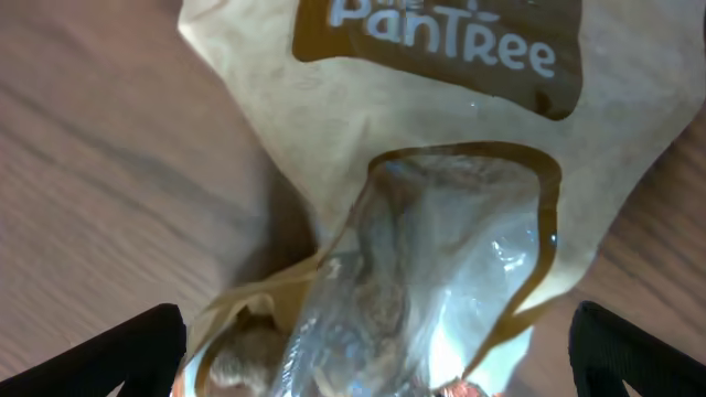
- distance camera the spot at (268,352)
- Roughly 10.4 cm.
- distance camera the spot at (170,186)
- Roughly 14.5 cm.
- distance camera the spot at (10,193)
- Roughly 15.6 cm.
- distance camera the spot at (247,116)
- Roughly 13.0 cm.
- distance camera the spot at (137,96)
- Roughly 13.8 cm.
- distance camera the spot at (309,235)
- Roughly 14.0 cm.
